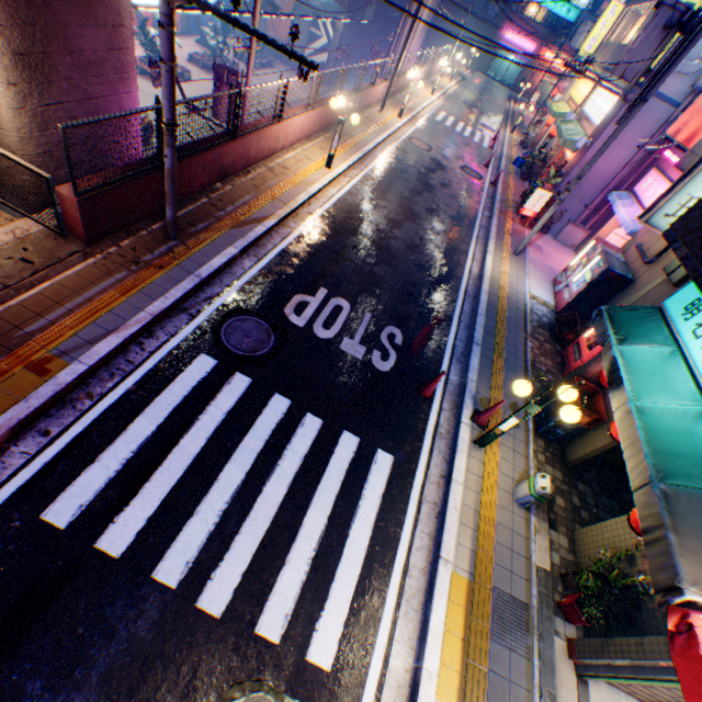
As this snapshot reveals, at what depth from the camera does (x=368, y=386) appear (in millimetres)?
7418

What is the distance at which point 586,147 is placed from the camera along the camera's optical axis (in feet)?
48.5

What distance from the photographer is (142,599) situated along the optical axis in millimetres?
4188

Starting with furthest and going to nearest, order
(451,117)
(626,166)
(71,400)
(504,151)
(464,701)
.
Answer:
(451,117)
(504,151)
(626,166)
(71,400)
(464,701)

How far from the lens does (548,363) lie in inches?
394

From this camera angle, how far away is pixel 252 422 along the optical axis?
604 cm

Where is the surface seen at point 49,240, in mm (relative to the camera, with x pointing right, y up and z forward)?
(-5519, 2021, 6434)

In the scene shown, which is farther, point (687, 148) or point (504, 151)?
point (504, 151)

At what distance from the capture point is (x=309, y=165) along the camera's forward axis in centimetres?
1251

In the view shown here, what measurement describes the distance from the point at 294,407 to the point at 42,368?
3839 millimetres

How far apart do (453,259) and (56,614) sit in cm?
1249

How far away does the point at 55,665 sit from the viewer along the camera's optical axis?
3650mm

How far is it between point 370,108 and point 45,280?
19201 mm

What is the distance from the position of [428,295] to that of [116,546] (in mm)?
8914

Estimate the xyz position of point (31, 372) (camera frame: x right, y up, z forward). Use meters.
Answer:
(-4.65, -0.31, 5.10)

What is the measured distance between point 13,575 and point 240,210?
8335 millimetres

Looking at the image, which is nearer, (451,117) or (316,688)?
(316,688)

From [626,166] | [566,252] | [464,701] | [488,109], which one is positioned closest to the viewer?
[464,701]

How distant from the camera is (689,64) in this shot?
11883 millimetres

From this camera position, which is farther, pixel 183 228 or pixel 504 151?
pixel 504 151

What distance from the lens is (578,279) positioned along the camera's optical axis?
1198 centimetres

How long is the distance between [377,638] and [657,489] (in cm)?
400

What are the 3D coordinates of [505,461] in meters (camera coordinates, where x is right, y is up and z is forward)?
(3.15, -2.26, 7.18)
